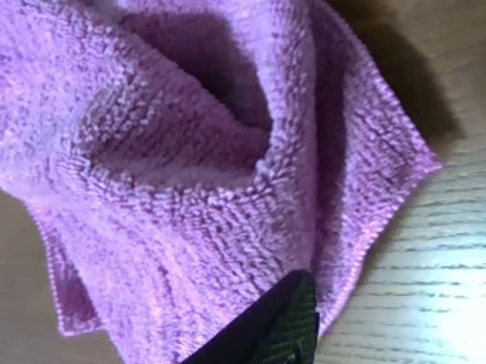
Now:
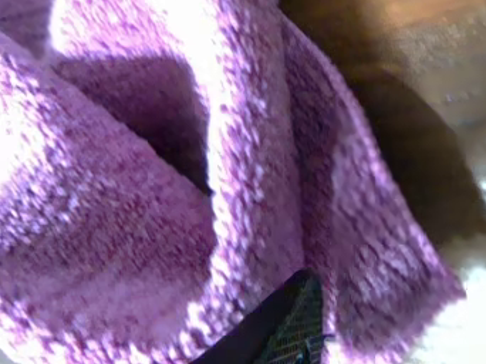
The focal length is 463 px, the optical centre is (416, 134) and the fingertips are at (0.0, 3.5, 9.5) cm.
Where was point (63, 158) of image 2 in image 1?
[141, 80]
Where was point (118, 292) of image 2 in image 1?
[190, 172]
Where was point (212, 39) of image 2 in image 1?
out of view
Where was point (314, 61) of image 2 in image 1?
[327, 16]
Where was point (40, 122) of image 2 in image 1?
[118, 56]
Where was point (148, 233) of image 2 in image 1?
[203, 138]
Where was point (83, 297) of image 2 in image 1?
[167, 172]
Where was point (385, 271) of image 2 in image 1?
[386, 147]
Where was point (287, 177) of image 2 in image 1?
[314, 93]
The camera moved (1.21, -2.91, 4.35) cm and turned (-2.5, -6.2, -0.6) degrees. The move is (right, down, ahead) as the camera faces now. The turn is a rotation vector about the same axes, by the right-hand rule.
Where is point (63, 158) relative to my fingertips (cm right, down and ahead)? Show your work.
Same point in image 1: (141, 80)
Lens distortion: small
Without the rotation = (141, 80) rotated by (2.5, 6.2, 0.6) degrees = (204, 60)
Shift in x = 204 − 63 = 141 px
Pixels from centre = 204 − 416 = -212 px
Depth = (focal length × move right − pixels from centre × move ahead) ÷ shift = (463 × 1.21 − (-212) × 4.35) ÷ 141 = (560.23 − (-922.2)) ÷ 141 = 1482.43 ÷ 141 = 10.5 cm
Right of the camera = (x − centre x) × depth ÷ focal length = (63 − 416) × 10.5 ÷ 463 = -8.0 cm
Down from the camera = (y − centre y) × depth ÷ focal length = (158 − 134) × 10.5 ÷ 463 = 0.5 cm
Offset = (right, down, depth) − fingertips = (-8.0, 0.5, 10.5) − (0.0, 3.5, 9.5) = (-8.0, -3.0, 1.0) cm
Would closing now pinch that exact spot? no
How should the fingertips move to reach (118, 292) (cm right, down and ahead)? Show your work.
Same point in image 1: (190, 172)
Lens distortion: small
Without the rotation = (190, 172) rotated by (2.5, 6.2, 0.6) degrees = (249, 148)
Shift in y = 148 − 292 = -144 px
Pixels from centre = 148 − 134 = 14 px
Depth = (focal length × move down − pixels from centre × move ahead) ÷ shift = (463 × (-2.91) − 14 × 4.35) ÷ (-144) = (-1347.33 − 60.9) ÷ (-144) = -1408.23 ÷ (-144) = 9.8 cm
Right of the camera = (x − centre x) × depth ÷ focal length = (118 − 416) × 9.8 ÷ 463 = -6.3 cm
Down from the camera = (y − centre y) × depth ÷ focal length = (292 − 134) × 9.8 ÷ 463 = 3.3 cm
Offset = (right, down, depth) − fingertips = (-6.3, 3.3, 9.8) − (0.0, 3.5, 9.5) = (-6.3, -0.2, 0.3) cm
Would closing now pinch that exact spot? no
